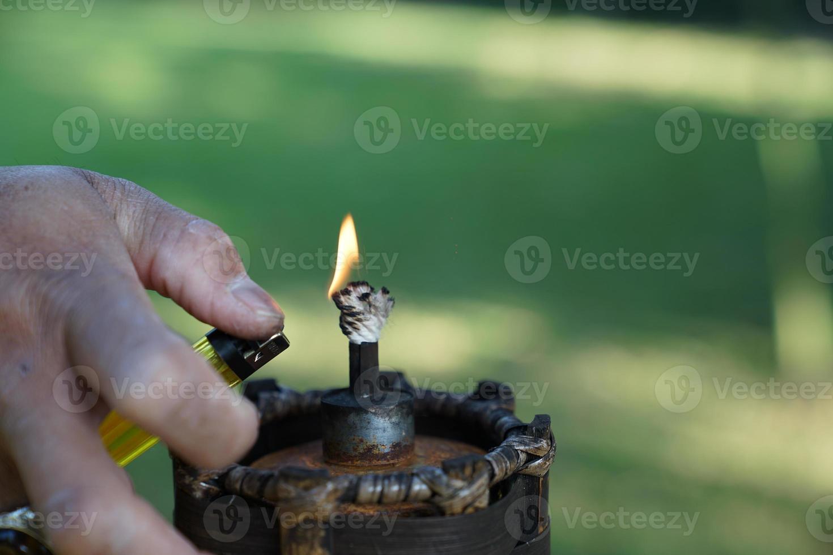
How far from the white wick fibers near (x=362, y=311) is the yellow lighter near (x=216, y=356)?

About 4.8 centimetres, straight-line.

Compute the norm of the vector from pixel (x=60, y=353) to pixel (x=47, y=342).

The distance is about 0.5 centimetres.

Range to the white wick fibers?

The depth is 35.3 centimetres.

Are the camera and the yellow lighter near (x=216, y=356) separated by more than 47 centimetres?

no

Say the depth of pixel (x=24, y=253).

Around 32.8 centimetres.

